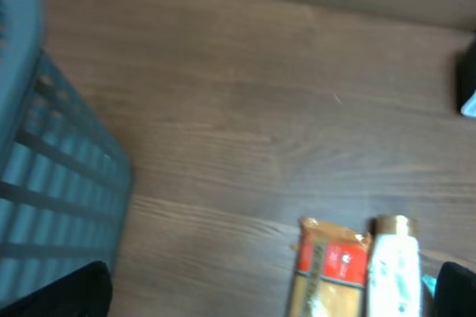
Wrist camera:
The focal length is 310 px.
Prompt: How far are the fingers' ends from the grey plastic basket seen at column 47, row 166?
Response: 209 millimeters

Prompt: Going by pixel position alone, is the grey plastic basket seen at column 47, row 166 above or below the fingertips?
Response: above

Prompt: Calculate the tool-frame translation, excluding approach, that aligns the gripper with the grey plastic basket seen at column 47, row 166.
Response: left 162 millimeters and down 23 millimeters

